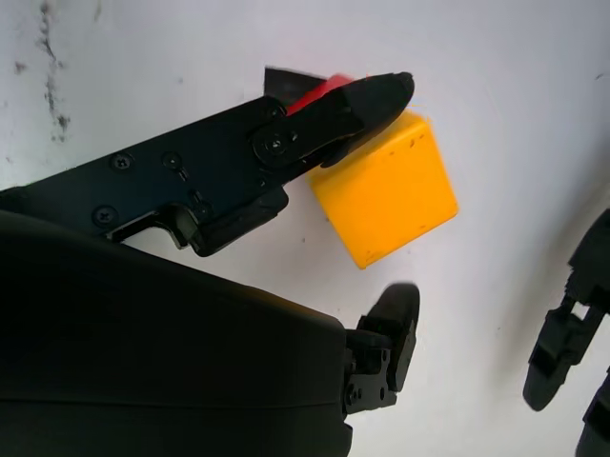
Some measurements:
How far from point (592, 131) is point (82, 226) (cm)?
31.2
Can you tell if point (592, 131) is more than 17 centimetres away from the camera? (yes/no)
Yes.
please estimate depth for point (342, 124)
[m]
0.099
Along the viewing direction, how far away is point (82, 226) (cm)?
6.9
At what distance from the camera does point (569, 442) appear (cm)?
43.8
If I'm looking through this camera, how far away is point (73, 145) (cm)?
20.1
